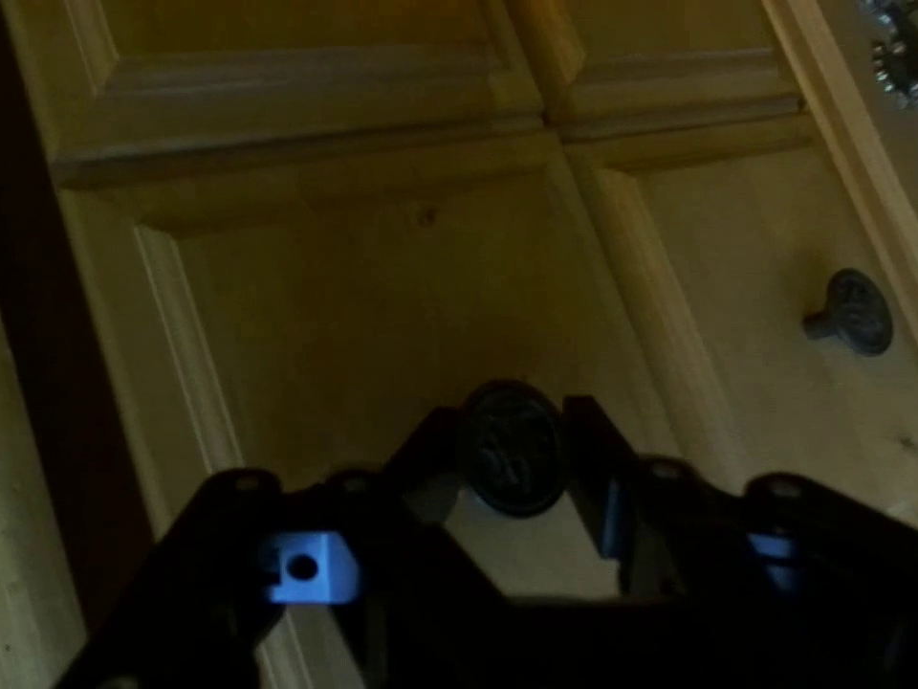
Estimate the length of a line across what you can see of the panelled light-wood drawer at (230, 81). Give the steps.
Real size ≈ 14.3 cm
Opposite edges: (26, 81), (533, 81)
Size in the image = 533 - 26 = 507 px
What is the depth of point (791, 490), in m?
0.122
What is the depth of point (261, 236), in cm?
16.8
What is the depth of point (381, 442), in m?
0.166
